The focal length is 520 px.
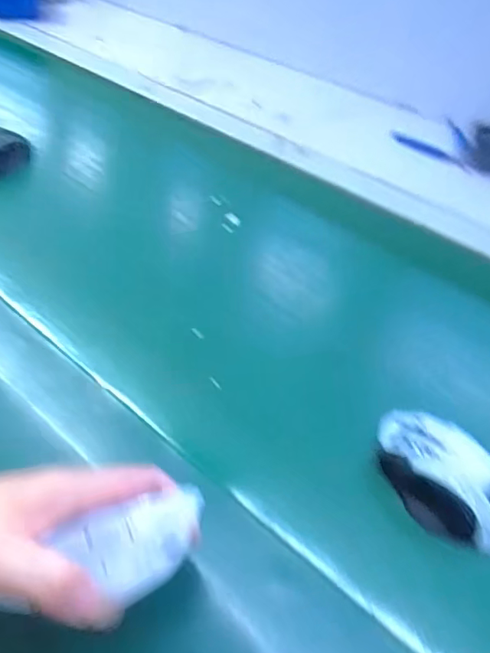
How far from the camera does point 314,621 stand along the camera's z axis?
0.305 meters

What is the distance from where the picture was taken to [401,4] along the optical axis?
4.522 feet

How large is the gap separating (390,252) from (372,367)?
192 millimetres

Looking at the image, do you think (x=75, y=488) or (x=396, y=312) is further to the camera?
(x=396, y=312)

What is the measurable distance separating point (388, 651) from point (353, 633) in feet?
0.072

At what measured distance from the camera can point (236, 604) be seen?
30.7cm

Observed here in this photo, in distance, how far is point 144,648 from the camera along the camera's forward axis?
0.292 meters

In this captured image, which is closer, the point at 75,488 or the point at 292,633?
the point at 75,488

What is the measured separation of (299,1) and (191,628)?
1.470 meters

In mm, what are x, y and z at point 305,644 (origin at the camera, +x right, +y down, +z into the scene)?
(36, 189, 297)

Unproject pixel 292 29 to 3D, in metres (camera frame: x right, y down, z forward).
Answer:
(0.127, -0.792, 1.440)

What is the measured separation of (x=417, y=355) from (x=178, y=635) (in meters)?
0.593

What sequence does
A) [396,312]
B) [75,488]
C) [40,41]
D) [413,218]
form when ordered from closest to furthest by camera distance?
[75,488], [413,218], [396,312], [40,41]

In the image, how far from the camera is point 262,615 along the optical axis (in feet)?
1.000

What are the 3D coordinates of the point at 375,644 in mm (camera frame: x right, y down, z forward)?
(78, 189, 296)

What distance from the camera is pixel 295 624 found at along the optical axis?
30.3 centimetres

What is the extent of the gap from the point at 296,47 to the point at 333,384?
109.4cm

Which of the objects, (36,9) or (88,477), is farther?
(36,9)

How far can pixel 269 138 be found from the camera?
764 mm

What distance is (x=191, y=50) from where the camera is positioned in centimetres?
103.6

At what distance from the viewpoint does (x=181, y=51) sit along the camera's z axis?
1.030 metres

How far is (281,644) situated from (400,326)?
57.1 cm

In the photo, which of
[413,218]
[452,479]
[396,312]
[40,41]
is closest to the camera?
[452,479]
